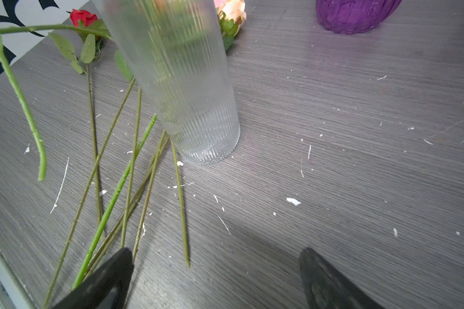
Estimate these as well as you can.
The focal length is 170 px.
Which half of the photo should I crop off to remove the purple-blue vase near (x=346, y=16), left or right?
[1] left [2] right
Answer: 2
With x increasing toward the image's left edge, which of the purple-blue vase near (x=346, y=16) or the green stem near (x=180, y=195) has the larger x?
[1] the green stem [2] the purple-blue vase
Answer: 1
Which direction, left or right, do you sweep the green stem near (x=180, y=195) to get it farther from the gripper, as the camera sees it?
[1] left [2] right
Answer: 1
